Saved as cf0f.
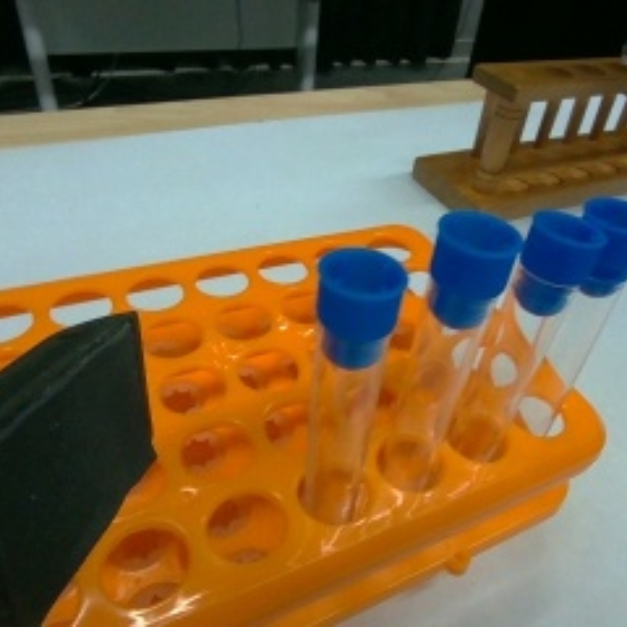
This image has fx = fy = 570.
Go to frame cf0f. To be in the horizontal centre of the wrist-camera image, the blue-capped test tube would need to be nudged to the left.
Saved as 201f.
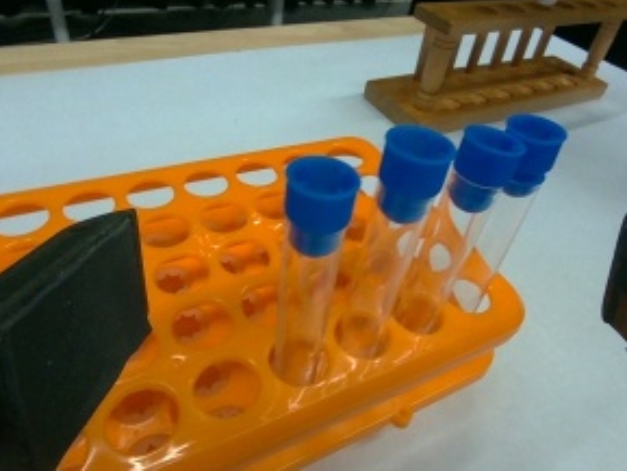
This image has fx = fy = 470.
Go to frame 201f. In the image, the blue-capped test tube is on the right.
